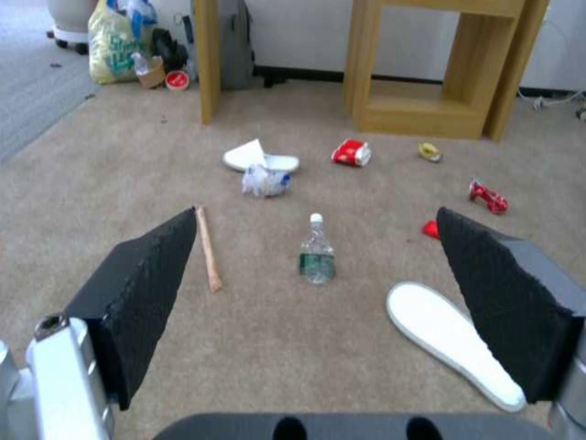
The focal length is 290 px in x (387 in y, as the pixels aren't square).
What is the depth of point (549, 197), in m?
1.041
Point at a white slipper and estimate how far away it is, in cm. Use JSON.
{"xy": [247, 154], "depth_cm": 100.8}
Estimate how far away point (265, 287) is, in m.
0.667
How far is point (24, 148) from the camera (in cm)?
101.0
